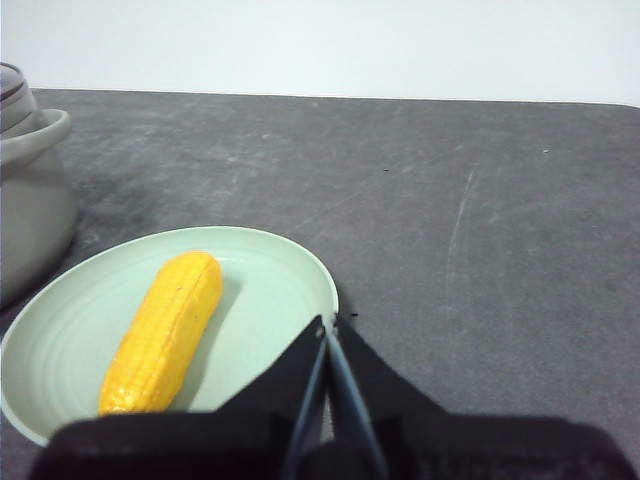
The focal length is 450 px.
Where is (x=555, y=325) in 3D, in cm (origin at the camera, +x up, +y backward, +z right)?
(-5.8, -30.2, 15.2)

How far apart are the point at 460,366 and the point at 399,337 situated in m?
0.042

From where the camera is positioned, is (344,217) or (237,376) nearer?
(237,376)

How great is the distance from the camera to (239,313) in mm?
313

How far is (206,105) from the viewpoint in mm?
743

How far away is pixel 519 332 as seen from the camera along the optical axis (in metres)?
0.298

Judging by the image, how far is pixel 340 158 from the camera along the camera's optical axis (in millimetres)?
549

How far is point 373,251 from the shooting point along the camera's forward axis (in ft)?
1.251

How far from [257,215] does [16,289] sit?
0.200 m

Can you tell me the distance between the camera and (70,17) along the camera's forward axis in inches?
30.47

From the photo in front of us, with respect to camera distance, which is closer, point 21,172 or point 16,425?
point 16,425

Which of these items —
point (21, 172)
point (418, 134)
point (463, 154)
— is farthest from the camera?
point (418, 134)

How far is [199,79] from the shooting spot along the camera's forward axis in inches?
31.32

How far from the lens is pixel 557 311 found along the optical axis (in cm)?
31.4

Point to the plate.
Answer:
[285,290]

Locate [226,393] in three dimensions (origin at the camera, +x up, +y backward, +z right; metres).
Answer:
(-0.088, -0.257, -0.058)

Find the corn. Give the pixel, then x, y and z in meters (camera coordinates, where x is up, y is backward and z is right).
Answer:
(165, 331), at (-0.052, -0.251, -0.090)

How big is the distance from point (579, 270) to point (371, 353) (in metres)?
0.308

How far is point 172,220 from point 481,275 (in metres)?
0.283
